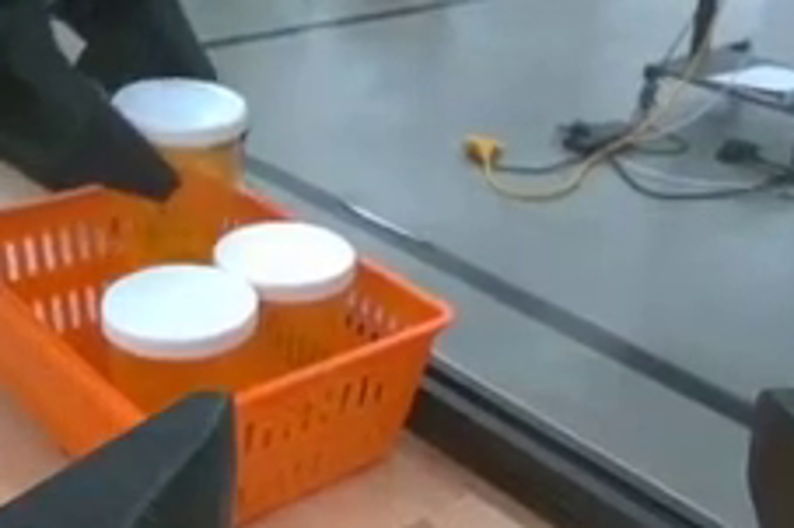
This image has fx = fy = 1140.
If a hook dragged the white cap near (180, 316) horizontally until it reached the nearer side edge of the picture, would it move left or right?
=> left
From the viewpoint of someone looking back toward the camera, is the basket near (40, 253) on their right or left?
=> right
